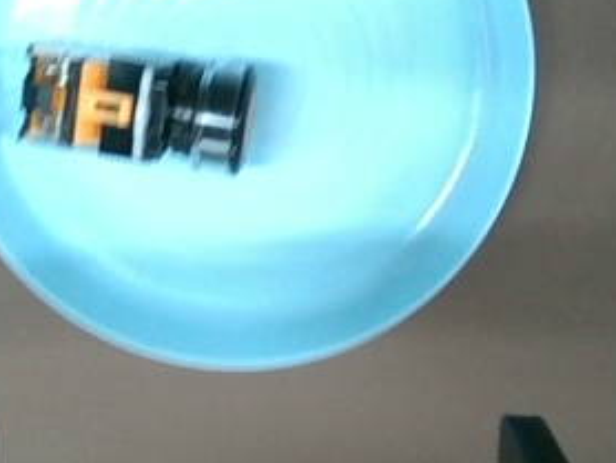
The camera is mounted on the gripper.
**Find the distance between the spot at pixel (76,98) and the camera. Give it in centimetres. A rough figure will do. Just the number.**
25

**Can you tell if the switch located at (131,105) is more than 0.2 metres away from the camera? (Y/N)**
Y

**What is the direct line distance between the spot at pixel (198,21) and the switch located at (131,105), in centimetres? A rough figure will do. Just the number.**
4

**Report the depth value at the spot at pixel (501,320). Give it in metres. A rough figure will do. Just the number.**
0.30

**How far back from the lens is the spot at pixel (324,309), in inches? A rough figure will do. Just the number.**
11

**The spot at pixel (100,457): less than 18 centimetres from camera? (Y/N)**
N

